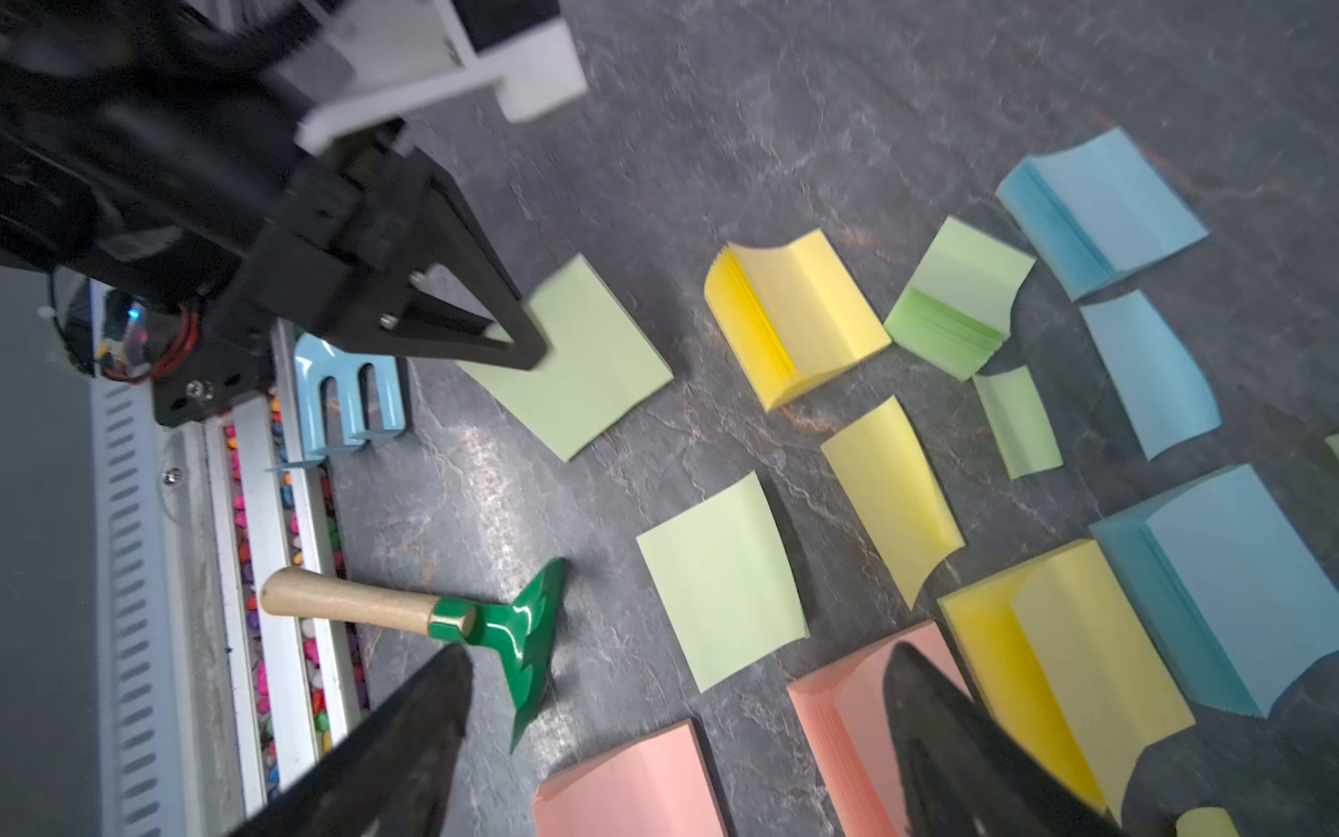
i wonder if the blue page @ 1164,390 is wider than 0.02 m
Answer yes or no.
Yes.
i wonder if the curled yellow page @ 876,457 is wider than 0.017 m
Answer yes or no.
Yes.
Checking: how far is the blue page @ 1164,390 from my camera right now? I need it in metres. Reply in plain English.
The depth of the blue page @ 1164,390 is 0.242 m.
